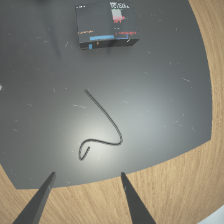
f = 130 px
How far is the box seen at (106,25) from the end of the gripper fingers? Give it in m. 0.252 m
